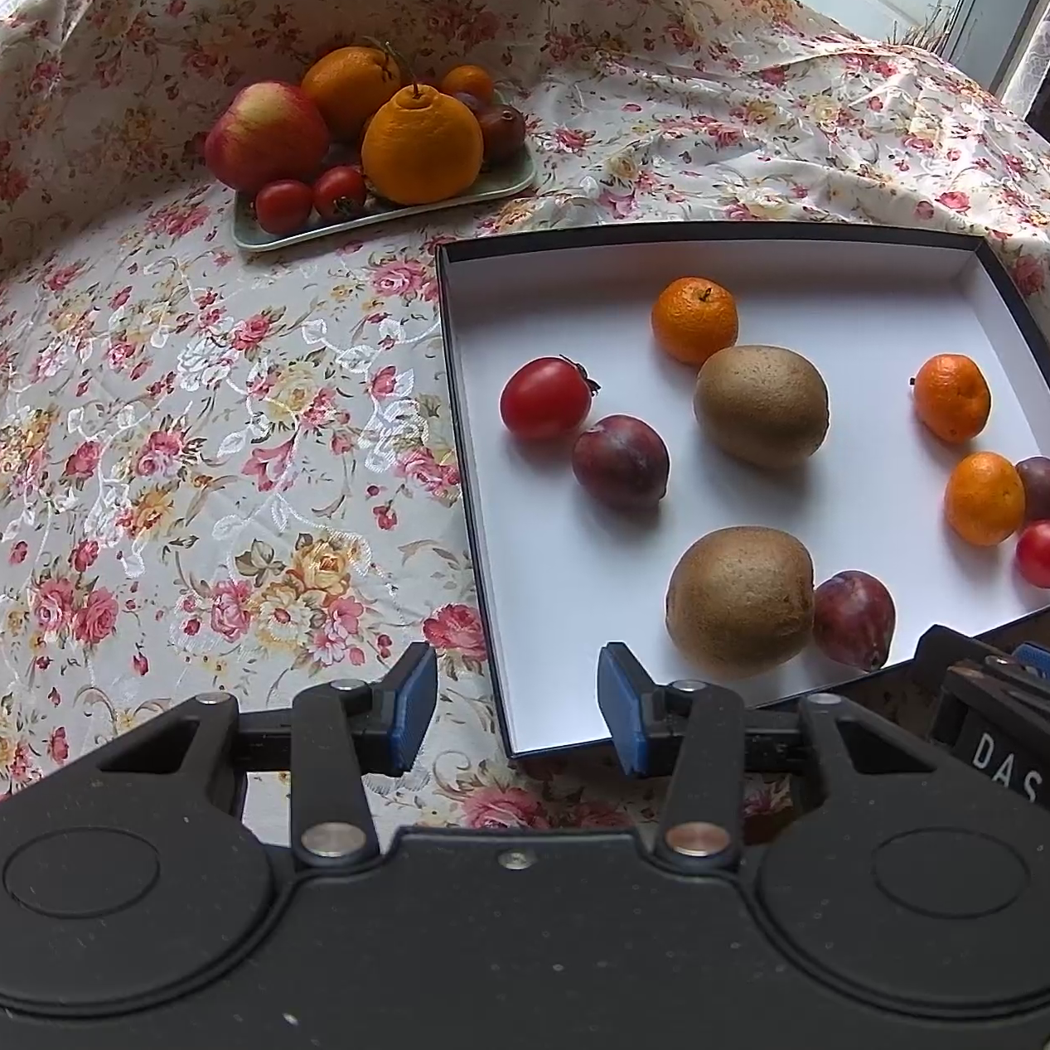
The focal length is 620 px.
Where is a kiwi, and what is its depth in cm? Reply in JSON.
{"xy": [741, 592], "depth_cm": 19.2}
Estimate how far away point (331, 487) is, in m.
0.255
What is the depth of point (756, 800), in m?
0.211
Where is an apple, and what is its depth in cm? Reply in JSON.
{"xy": [271, 135], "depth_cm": 27.8}
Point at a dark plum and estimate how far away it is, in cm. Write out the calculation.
Position in the image: (621, 461)
Endpoints: (572, 463), (669, 463)
Apparent size = 669 - 572 = 97 px
True size: about 3.7 cm
Depth = focal length * true size / apparent size = 620 * 3.7 / 97 = 23.6 cm
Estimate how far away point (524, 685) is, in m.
0.222
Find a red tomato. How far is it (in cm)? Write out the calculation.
Position in the image: (547, 397)
Endpoints: (527, 437), (566, 359)
Apparent size = sqrt((566 - 527)^2 + (437 - 359)^2) = 87 px
True size: about 3.5 cm
Depth = focal length * true size / apparent size = 620 * 3.5 / 87 = 24.9 cm
